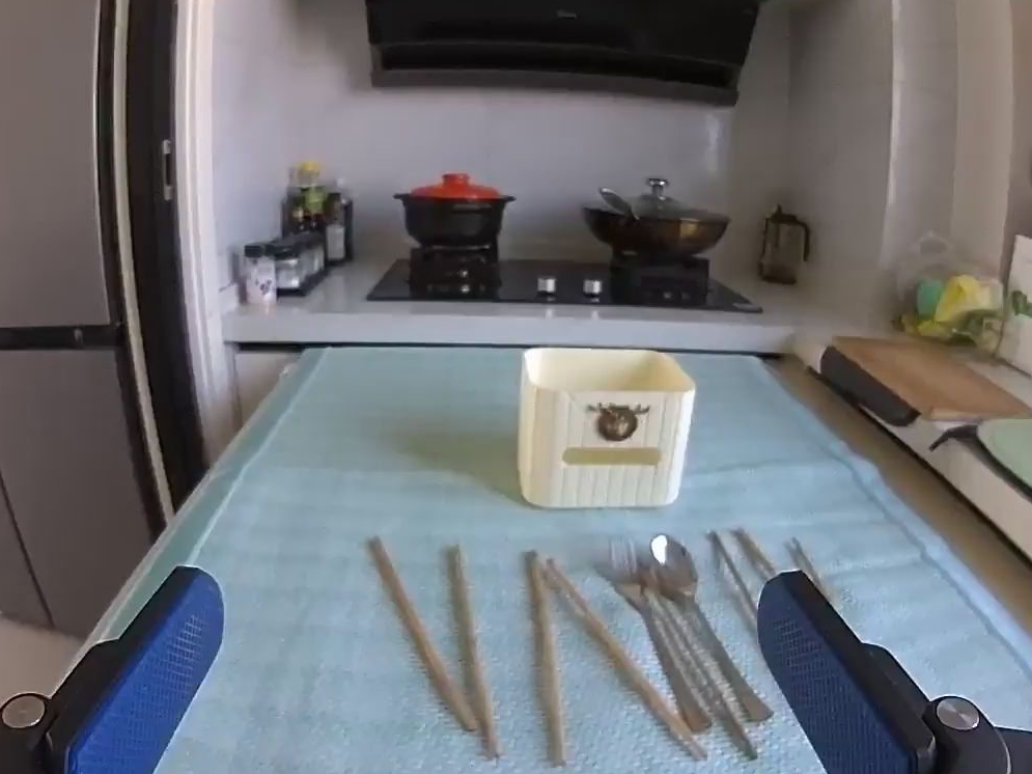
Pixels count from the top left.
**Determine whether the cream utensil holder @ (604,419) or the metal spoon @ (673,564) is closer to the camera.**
The metal spoon.

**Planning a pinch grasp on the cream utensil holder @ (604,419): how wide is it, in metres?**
0.162m.

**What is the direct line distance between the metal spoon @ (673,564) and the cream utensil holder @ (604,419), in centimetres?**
15.0cm.

